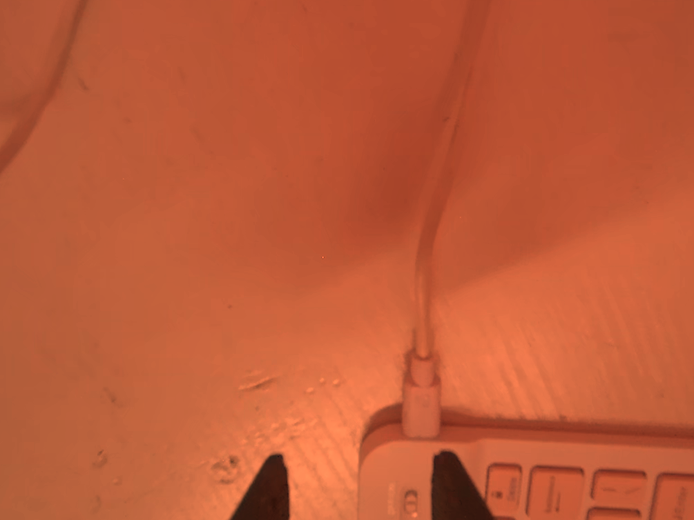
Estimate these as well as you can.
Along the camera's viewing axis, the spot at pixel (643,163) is 113 mm out.
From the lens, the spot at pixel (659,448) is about 132 mm away.
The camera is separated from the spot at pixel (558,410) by 135 mm.
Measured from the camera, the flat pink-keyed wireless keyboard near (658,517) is 138 mm away.
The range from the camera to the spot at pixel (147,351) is 143 mm.
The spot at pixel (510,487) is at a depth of 139 mm.
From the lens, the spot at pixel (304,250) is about 129 mm away.
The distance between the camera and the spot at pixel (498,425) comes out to 138 mm.
